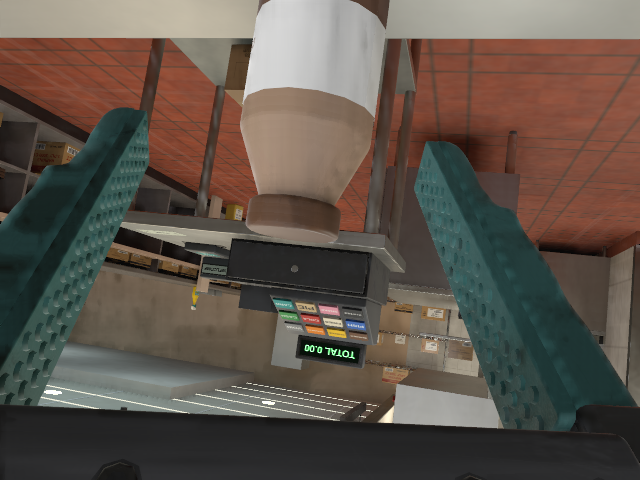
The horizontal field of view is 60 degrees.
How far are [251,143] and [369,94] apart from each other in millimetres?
47

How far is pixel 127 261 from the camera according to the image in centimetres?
468.7

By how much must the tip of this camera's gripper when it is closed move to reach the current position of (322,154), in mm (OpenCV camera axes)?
(11, -4, 32)

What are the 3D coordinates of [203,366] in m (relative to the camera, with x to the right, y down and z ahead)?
(-1.953, 2.120, 9.294)

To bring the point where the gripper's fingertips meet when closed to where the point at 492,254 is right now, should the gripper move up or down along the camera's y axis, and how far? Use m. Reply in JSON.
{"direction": "down", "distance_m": 0.030}

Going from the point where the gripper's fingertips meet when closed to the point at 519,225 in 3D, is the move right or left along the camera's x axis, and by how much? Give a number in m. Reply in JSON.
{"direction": "right", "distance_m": 0.056}

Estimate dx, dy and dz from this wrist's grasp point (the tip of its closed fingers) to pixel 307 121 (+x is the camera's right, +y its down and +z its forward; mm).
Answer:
(5, -15, 27)

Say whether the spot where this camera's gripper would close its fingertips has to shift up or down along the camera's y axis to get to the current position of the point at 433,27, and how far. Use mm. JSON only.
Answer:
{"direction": "up", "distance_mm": 75}

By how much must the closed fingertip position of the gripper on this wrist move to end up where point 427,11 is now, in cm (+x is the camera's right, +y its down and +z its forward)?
(5.9, -7.8, 8.7)

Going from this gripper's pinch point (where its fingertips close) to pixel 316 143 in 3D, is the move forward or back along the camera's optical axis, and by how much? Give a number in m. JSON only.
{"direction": "forward", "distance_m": 0.030}

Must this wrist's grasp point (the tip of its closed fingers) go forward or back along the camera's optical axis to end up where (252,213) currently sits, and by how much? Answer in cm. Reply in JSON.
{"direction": "forward", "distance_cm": 3.7}

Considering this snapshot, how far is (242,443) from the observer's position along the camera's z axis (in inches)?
2.37

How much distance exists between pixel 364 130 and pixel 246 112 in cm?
4.4

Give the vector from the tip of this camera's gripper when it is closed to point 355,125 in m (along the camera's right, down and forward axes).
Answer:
(0.022, -0.015, 0.034)

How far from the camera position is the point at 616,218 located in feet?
14.536

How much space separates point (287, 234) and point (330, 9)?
0.273 ft

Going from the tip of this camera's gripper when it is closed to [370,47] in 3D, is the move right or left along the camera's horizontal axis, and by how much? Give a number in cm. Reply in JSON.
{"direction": "right", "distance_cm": 2.8}

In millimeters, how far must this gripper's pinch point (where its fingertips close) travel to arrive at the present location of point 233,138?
3645

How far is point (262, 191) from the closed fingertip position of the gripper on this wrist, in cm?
4.3

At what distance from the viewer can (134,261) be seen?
4737 mm
